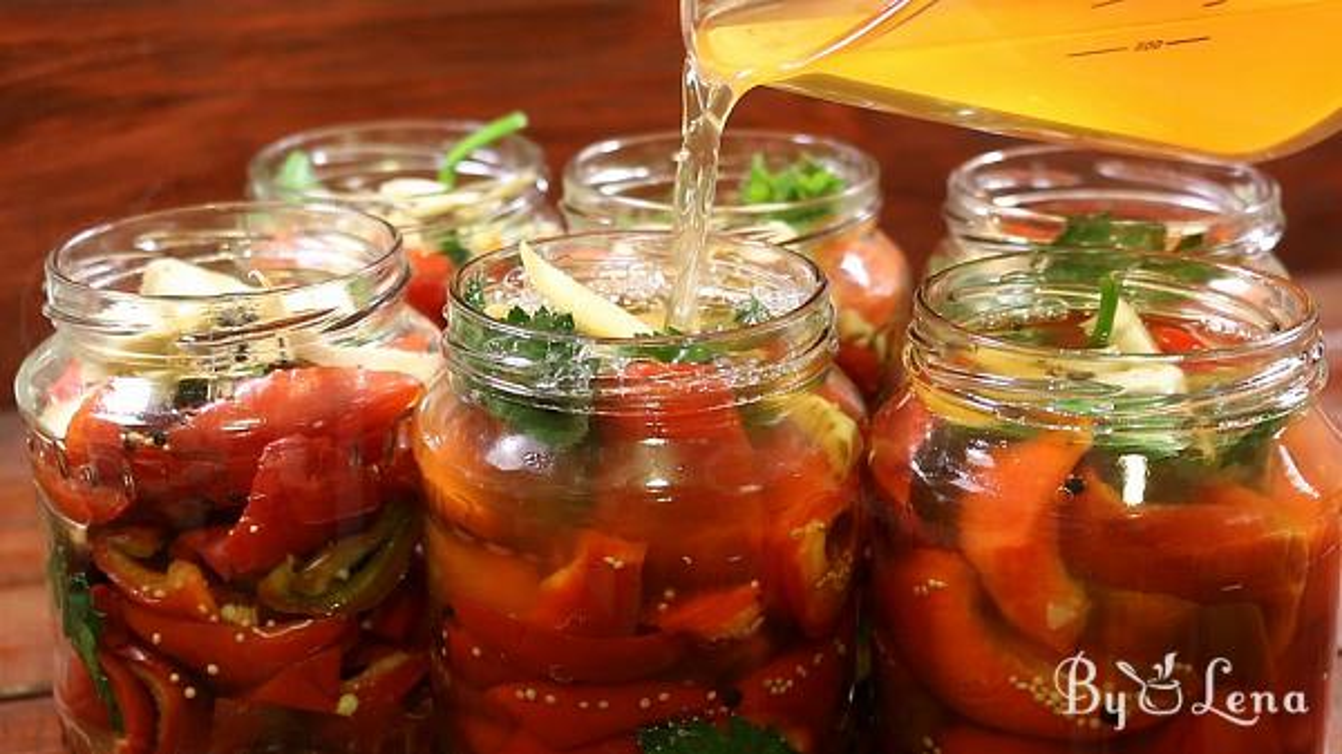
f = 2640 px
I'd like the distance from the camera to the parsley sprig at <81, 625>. 56.9 cm.
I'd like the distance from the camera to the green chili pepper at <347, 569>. 56.2 cm.
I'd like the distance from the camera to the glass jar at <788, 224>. 64.6 cm.
